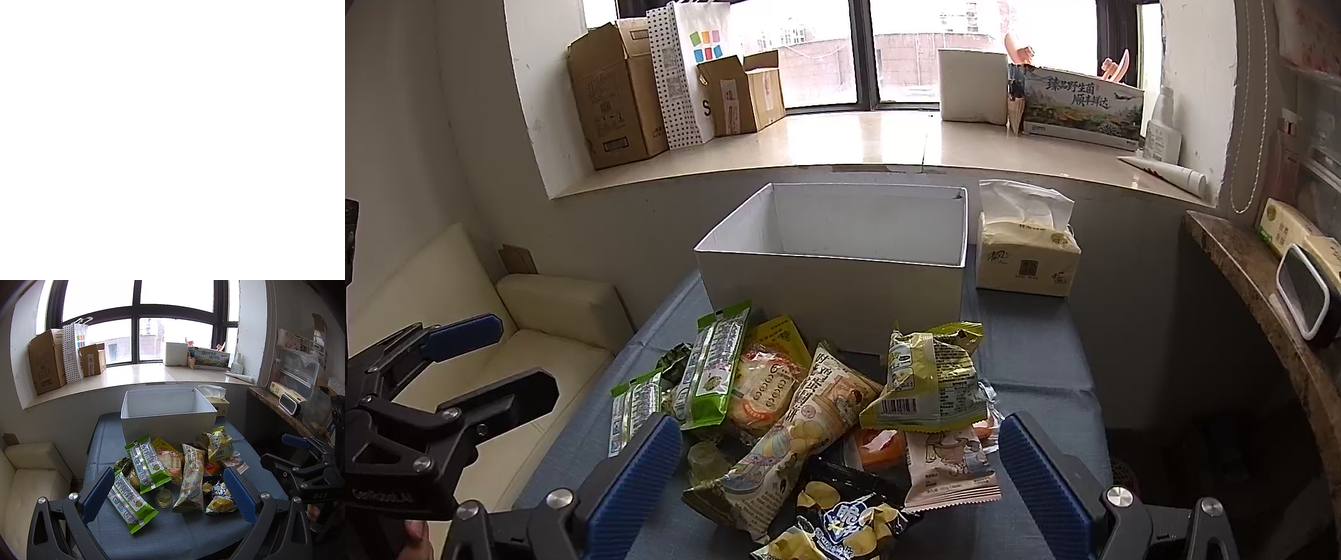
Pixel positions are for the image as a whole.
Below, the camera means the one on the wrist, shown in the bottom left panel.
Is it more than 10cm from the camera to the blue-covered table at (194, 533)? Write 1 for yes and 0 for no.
1
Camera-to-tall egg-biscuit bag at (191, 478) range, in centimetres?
27.6
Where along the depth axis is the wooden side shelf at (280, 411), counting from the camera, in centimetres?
48.0
